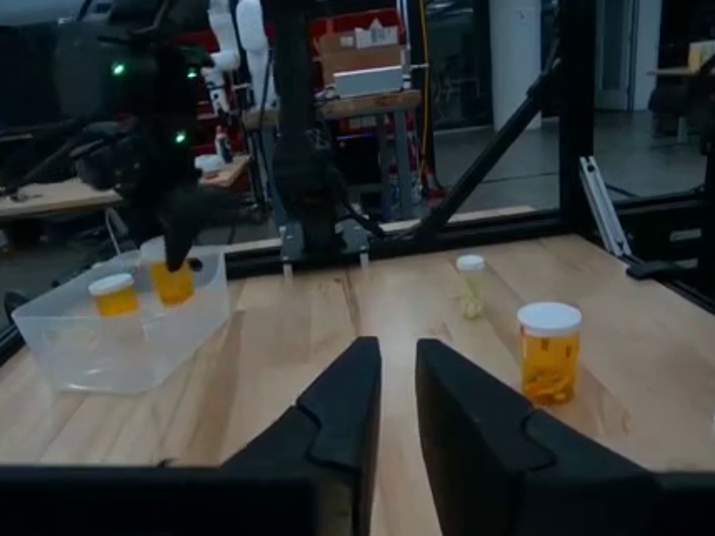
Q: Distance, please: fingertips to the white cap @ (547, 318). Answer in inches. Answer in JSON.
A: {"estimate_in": 12.4}
